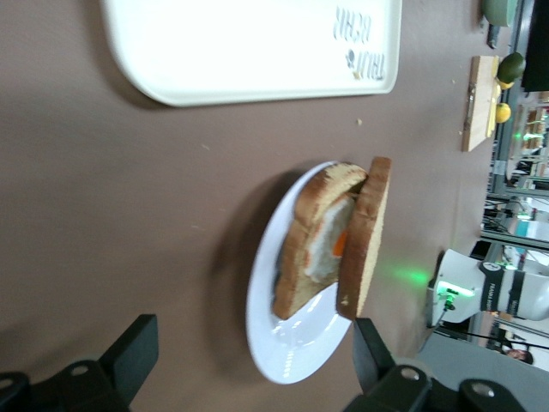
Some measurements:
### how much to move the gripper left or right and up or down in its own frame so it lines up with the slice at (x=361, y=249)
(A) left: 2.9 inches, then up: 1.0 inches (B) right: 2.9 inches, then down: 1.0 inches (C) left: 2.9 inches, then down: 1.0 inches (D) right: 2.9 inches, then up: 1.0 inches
(D)

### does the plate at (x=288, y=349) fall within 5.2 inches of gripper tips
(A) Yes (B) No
(B)

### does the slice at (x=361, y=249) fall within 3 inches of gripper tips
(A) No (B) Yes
(A)

